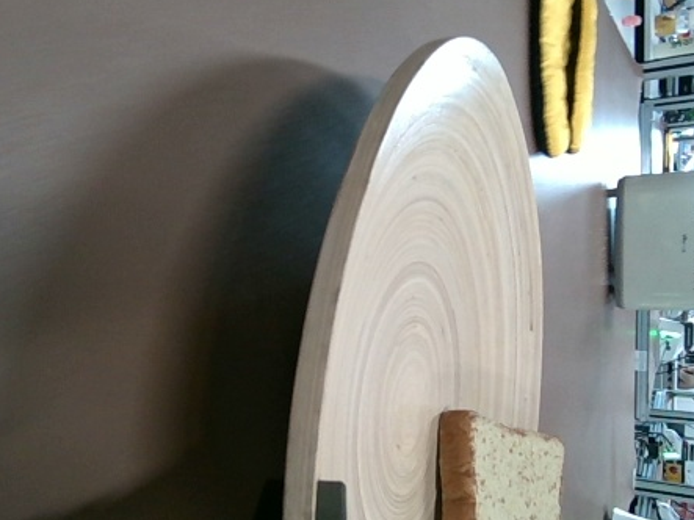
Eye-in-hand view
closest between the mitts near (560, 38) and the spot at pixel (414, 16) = the spot at pixel (414, 16)
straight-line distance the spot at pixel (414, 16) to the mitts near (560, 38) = 30.0 cm
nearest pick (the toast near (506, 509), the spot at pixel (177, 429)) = the spot at pixel (177, 429)
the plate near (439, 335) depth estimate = 28.8 cm
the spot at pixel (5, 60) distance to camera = 13.3 cm
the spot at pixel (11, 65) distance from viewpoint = 13.4 cm
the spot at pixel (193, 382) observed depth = 17.7 cm
